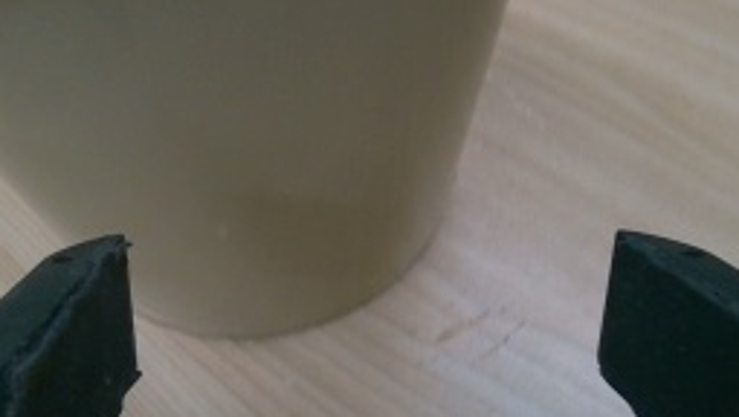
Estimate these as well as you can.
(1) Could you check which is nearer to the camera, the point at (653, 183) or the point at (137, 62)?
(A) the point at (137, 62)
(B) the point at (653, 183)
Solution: (A)
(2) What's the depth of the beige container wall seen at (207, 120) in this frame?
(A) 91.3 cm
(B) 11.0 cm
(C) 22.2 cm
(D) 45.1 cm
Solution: (B)
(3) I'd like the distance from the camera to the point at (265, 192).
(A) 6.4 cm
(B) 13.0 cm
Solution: (B)
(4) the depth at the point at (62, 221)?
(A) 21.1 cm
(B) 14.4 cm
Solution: (B)
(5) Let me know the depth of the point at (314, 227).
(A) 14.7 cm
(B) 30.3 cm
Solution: (A)
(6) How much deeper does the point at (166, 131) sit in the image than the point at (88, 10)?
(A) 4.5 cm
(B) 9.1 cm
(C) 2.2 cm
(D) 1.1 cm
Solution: (C)
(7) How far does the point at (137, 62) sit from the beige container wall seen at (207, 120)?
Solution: 1.7 cm
